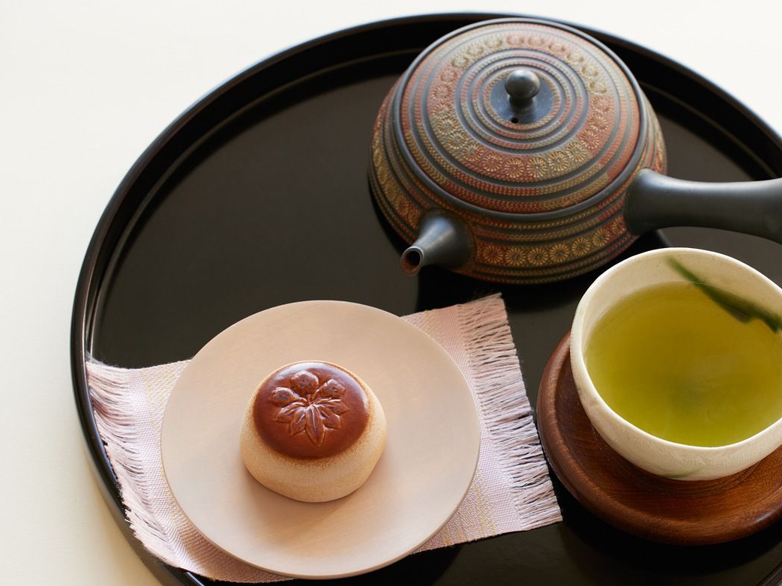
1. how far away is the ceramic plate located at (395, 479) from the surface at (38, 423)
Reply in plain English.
The actual distance between the surface at (38, 423) and the ceramic plate located at (395, 479) is close to 164 mm.
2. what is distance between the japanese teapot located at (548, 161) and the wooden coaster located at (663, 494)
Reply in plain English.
As the crow flies, the japanese teapot located at (548, 161) to the wooden coaster located at (663, 494) is 138 mm.
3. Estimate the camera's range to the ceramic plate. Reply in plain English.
From the lens, the ceramic plate is about 603 mm away.
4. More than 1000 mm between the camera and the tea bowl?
No.
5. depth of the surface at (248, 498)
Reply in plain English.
Judging by eye, the surface at (248, 498) is 595 mm from the camera.
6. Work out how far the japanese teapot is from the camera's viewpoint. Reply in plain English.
The estimated depth of the japanese teapot from the camera is 623 mm.
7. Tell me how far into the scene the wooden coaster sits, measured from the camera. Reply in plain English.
The distance from the camera to the wooden coaster is 594 mm.
